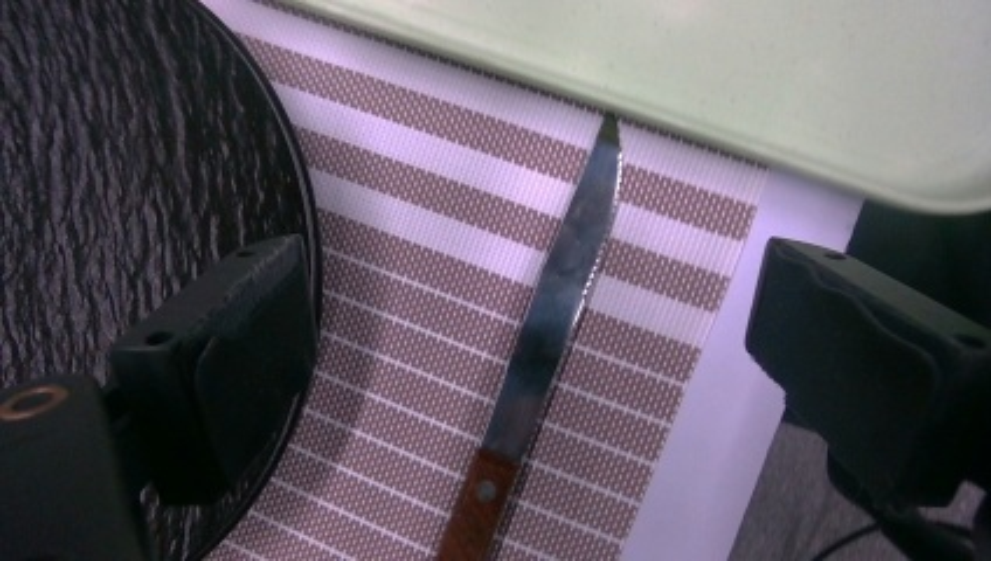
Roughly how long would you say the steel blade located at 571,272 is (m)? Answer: 0.095
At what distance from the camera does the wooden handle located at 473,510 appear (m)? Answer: 0.147
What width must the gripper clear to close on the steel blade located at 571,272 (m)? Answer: 0.015
